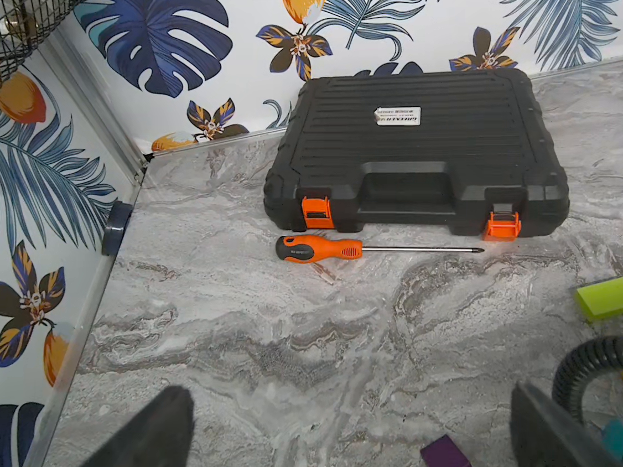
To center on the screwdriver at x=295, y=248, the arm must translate left.
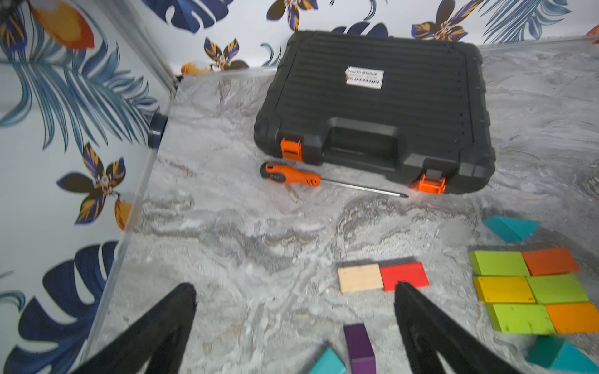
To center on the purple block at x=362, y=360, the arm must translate right.
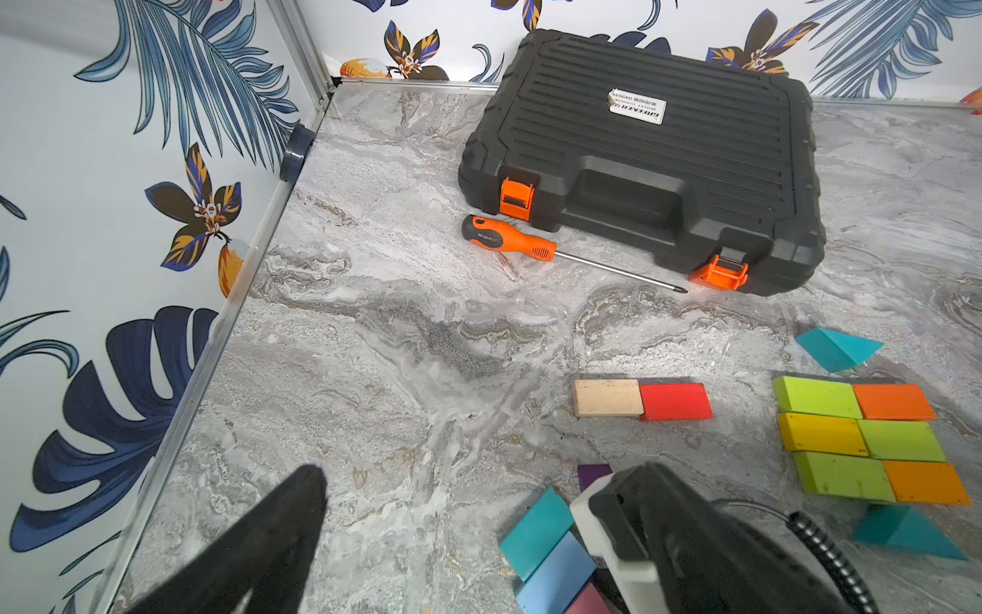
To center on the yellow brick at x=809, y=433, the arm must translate right.
